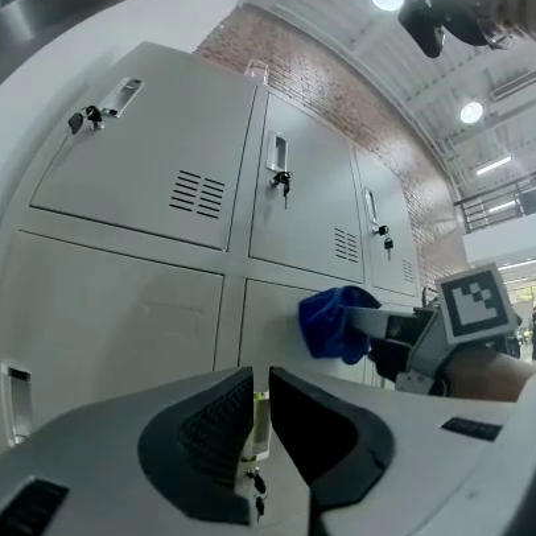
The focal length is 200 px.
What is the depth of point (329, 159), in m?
0.421
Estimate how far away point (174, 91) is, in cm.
26.9
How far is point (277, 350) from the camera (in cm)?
26.0
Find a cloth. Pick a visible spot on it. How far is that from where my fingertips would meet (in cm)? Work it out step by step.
Where the fingertips would meet: pixel (277, 357), depth ~ 11.0 cm
Cloth: pixel (335, 320), depth ~ 23.9 cm
Ahead = object depth - fingertip depth = 23.9 - 11.0 = 12.9 cm
Right of the fingertips ~ 8.2 cm
Down from the fingertips ~ 1.5 cm
Total distance = sqrt(ahead**2 + right**2 + down**2) = sqrt(12.9**2 + 8.2**2 + 1.5**2) = 15.4 cm
